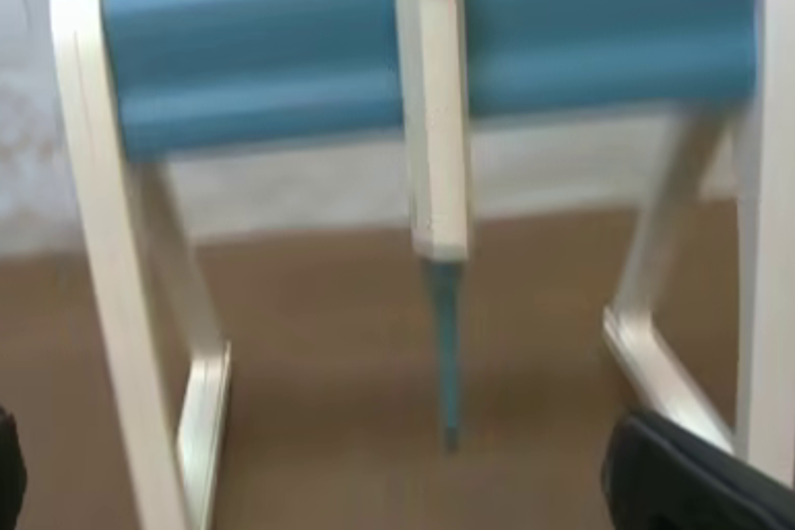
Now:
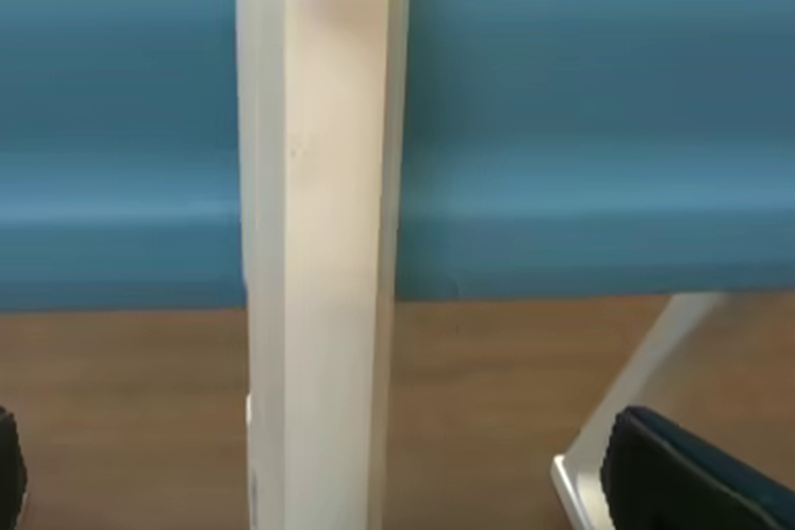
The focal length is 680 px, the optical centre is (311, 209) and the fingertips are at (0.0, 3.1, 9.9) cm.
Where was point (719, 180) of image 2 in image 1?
[627, 47]
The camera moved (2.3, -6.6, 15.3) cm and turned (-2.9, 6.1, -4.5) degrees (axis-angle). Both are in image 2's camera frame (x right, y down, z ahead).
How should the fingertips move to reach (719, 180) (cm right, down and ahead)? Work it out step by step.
In image 1: (627, 47)
Lens distortion: small
Corrected for the turn = (627, 47) rotated by (2.9, -6.1, 4.5) degrees = (559, 40)
Disparity in x = 559 − 719 = -160 px
Pixels from centre = 559 − 311 = 248 px
Depth = (focal length × move right − pixels from centre × move ahead) ÷ disparity = (680 × 2.3 − 248 × 15.3) ÷ (-160) = (1564 − 3794.4) ÷ (-160) = -2230.4 ÷ (-160) = 13.9 cm
Right of the camera = (x − centre x) × depth ÷ focal length = (719 − 311) × 13.9 ÷ 680 = 8.3 cm
Down from the camera = (y − centre y) × depth ÷ focal length = (180 − 209) × 13.9 ÷ 680 = -0.6 cm
Offset = (right, down, depth) − fingertips = (8.3, -0.6, 13.9) − (0.0, 3.1, 9.9) = (8.3, -3.7, 4.0) cm
Is that point where the fingertips would close? no
